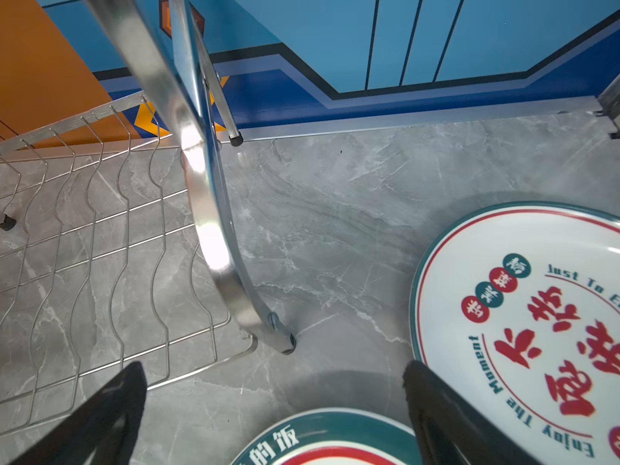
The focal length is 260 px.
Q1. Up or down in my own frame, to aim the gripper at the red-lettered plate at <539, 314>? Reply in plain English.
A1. To aim directly at the red-lettered plate at <539, 314>, the end effector must shift, in its own frame, down.

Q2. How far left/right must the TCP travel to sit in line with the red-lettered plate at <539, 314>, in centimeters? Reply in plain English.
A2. The arm's lateral step to align the jaws with the red-lettered plate at <539, 314> is 19.4 centimeters right.

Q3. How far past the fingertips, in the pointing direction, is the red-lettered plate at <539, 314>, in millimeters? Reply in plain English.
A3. Only counting the approach direction, the red-lettered plate at <539, 314> is forward of the fingertip plane by 78 millimeters.

